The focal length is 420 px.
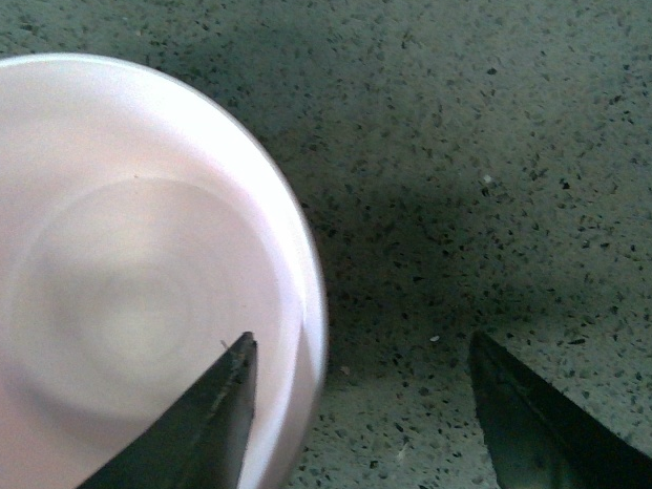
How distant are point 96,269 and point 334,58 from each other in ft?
0.322

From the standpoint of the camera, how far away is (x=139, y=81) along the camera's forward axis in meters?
0.084

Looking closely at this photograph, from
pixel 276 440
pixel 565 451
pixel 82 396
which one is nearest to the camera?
pixel 565 451

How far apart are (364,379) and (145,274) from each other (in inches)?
2.82

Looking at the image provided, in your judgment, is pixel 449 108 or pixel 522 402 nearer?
pixel 522 402

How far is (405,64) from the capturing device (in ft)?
0.437

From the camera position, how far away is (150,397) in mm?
119

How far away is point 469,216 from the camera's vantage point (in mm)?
127

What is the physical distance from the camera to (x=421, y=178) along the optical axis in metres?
0.129

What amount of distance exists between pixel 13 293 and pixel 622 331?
18.1 centimetres

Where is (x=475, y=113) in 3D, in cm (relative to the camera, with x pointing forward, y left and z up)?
(13.1, -4.7, 4.1)

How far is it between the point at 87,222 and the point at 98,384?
0.157 ft

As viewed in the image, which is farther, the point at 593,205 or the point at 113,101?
the point at 593,205

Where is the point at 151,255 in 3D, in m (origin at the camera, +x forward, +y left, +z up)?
(0.123, 0.051, -0.003)

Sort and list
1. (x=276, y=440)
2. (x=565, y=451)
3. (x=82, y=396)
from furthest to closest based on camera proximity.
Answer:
(x=82, y=396) > (x=276, y=440) > (x=565, y=451)

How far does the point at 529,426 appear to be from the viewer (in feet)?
0.240

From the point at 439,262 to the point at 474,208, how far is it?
0.066 ft

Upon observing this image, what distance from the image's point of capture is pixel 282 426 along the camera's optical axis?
0.086m

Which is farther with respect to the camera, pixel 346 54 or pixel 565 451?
pixel 346 54

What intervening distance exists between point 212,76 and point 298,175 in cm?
4.4

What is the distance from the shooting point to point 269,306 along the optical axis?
0.121 metres

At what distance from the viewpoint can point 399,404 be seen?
0.400 ft

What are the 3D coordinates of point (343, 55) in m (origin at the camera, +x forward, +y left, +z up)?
(0.134, -0.006, 0.061)
